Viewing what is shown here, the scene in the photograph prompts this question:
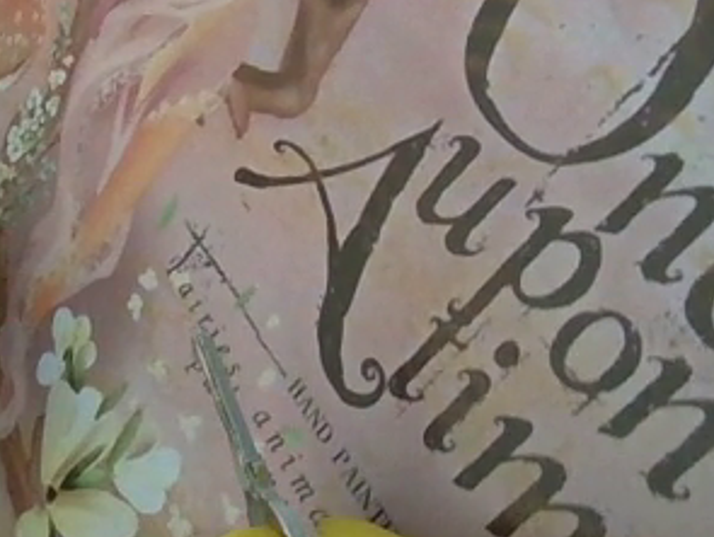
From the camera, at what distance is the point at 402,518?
0.101m

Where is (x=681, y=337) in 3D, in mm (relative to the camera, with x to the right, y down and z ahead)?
(29, 6, 87)

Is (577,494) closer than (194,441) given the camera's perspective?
Yes

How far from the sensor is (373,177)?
0.110 meters

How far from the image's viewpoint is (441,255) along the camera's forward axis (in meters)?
0.103

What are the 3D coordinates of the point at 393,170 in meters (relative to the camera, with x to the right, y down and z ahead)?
(0.004, -0.011, 0.108)

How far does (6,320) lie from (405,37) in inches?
3.10

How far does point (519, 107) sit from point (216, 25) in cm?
4.8

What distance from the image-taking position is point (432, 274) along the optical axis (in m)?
0.103

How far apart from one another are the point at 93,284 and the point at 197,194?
2.3 cm

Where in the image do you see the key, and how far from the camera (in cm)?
(240, 426), 11.6 cm

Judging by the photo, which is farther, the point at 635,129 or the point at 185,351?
the point at 185,351

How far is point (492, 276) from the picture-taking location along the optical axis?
0.325 feet

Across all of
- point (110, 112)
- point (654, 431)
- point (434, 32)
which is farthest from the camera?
point (110, 112)

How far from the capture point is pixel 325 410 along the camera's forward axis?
0.109 m

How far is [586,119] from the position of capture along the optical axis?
3.75 inches

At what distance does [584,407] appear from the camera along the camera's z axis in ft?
0.299
